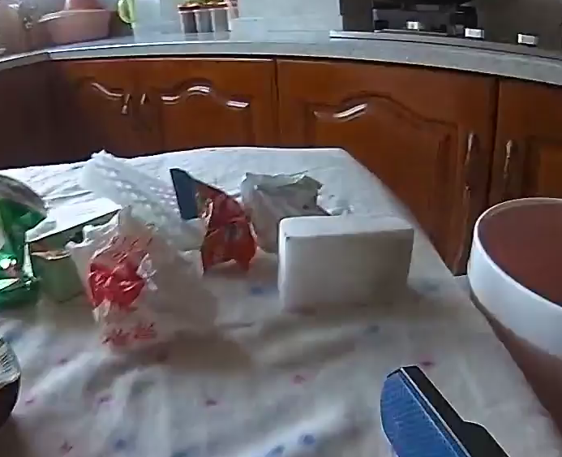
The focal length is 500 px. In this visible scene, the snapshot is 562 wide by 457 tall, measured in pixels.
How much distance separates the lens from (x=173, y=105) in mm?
1207

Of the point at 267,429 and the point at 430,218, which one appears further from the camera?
the point at 430,218

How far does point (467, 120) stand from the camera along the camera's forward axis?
807 mm

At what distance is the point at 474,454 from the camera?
0.258 feet

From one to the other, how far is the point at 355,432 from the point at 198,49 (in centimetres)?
104.4

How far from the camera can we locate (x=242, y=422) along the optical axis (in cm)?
21.4

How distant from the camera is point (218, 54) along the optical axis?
1.071 m

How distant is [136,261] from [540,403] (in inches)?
8.88

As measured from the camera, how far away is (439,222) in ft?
2.980

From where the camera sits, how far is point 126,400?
22.6cm

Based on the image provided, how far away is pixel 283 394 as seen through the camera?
232 millimetres

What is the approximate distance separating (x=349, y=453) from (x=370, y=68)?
2.609 feet

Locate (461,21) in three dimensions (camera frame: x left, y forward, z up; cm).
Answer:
(-42.5, 100.3, 44.9)

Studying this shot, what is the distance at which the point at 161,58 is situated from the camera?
3.846ft

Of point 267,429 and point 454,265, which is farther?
point 454,265

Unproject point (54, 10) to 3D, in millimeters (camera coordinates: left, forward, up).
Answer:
(947, 1868, 966)

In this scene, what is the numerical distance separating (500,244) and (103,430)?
0.334 meters

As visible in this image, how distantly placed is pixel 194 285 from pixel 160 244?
0.030 metres

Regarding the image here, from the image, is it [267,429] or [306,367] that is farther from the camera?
[306,367]

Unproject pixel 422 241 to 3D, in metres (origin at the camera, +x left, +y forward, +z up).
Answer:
(-0.112, 0.385, -0.010)

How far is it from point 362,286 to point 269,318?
0.058 meters

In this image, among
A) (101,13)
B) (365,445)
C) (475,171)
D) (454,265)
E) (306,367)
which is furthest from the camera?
(101,13)

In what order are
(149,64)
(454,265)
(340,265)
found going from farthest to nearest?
(149,64), (454,265), (340,265)
